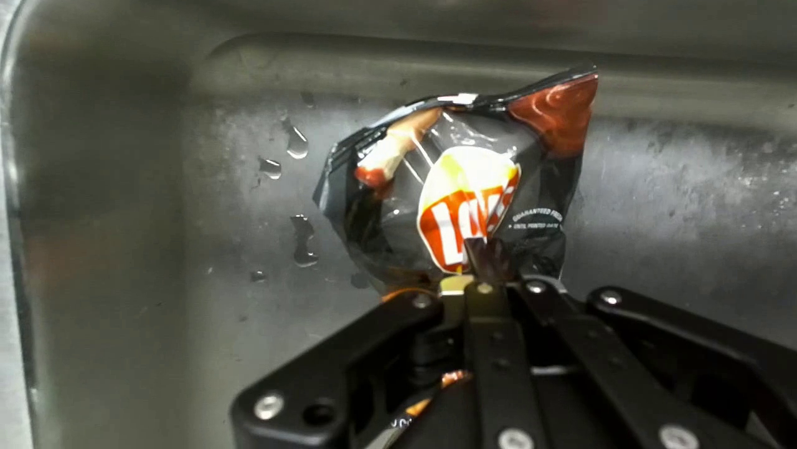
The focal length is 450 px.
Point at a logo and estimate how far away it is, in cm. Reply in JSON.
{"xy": [474, 175], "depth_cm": 16.3}
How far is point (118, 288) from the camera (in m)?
0.214
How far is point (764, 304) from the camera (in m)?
0.256
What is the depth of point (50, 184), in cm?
17.2
